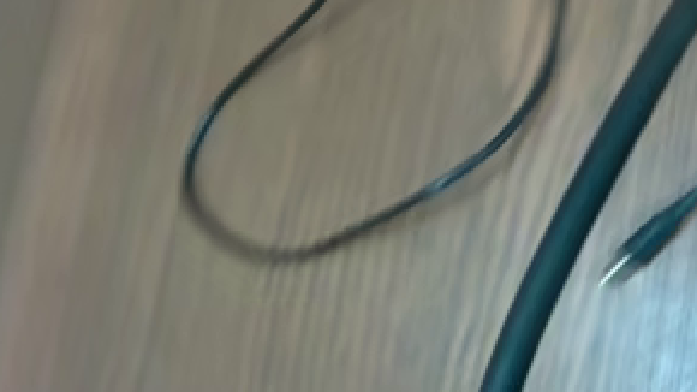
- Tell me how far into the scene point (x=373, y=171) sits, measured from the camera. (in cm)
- 41.0cm
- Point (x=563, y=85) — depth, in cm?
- 35.0cm
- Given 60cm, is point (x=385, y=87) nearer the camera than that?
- yes
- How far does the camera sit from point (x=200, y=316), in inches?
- 18.5in
